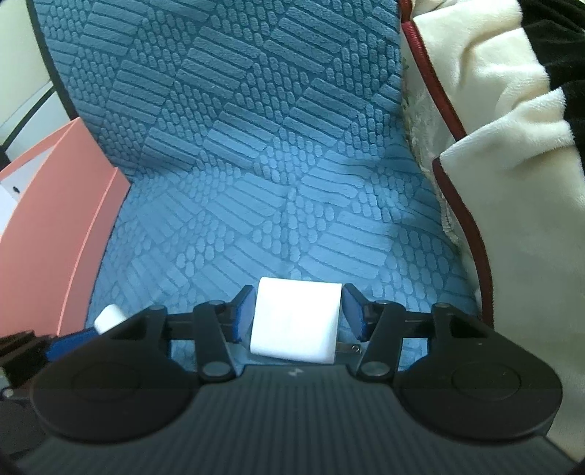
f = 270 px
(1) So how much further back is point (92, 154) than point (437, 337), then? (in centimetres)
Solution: Depth difference is 16.5 centimetres.
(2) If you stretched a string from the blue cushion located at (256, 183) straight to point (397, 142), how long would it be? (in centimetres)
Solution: roughly 15.2 centimetres
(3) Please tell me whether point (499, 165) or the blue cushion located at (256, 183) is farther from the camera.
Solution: The blue cushion located at (256, 183) lies farther out.
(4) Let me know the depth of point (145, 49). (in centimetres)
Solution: Roughly 18.8 centimetres from the viewpoint.
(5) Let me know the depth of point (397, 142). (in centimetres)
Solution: 25.7 centimetres from the camera.
